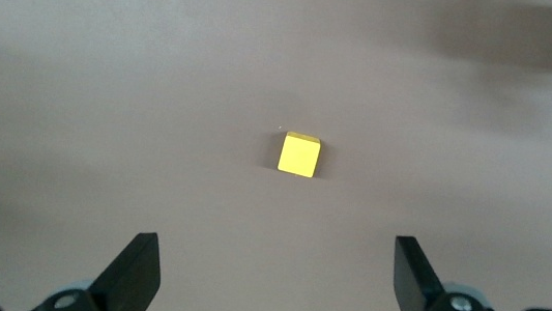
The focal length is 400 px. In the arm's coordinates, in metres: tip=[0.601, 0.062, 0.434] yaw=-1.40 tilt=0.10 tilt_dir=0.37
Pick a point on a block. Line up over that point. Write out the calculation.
Block: pixel (299, 156)
Where the gripper would land: (302, 135)
Offset right in the image ≈ -0.003 m
Offset up in the image ≈ -0.025 m
Image right, in the arm's axes = (cos(yaw), sin(yaw)) = (cos(-1.40), sin(-1.40)) = (0.170, -0.985)
Image up, in the arm's axes = (-sin(yaw), cos(yaw)) = (0.985, 0.170)
Move = offset right × image right + offset up × image up = -0.003 × (0.170, -0.985) + (-0.025) × (0.985, 0.170) = (-0.025, -0.001) m
Target = tip + move = (0.601, 0.062) + (-0.025, -0.001) = (0.576, 0.061) m
Distance to move = √((-0.025)² + (-0.001)²) = 0.025 m
Already lined up (within 0.02 m)? 0.025 ≥ 0.02, so no
